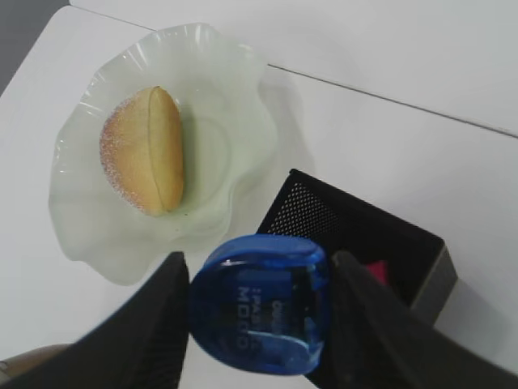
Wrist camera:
The scene depth at the wavy pale green plate at pixel x=235, y=97 is 0.34 m.
Side to side, the width of the blue pencil sharpener at pixel x=261, y=302 is about 0.04 m.
Side to side, the width of the bread at pixel x=146, y=149 is about 0.07 m.
The estimated length of the bread at pixel x=146, y=149 is 0.11 m.
Of the bread at pixel x=146, y=149 and the blue pencil sharpener at pixel x=261, y=302, the one with the larger depth is the bread.
The distance from the bread at pixel x=146, y=149 to the wavy pale green plate at pixel x=235, y=97 is 0.09 m.
